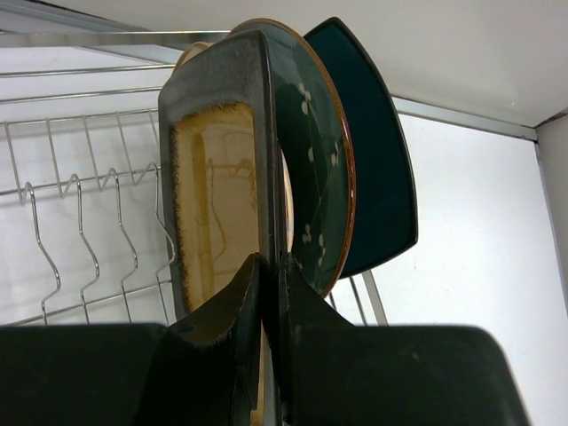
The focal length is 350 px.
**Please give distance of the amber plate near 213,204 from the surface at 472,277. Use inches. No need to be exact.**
Approx. 16in.

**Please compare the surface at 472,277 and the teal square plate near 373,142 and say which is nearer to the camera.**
The teal square plate near 373,142.

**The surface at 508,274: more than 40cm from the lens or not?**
Yes.

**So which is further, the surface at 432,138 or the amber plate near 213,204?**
The surface at 432,138.

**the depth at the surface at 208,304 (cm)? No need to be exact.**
Approx. 9cm.

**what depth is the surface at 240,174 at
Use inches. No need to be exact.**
Approx. 7in.

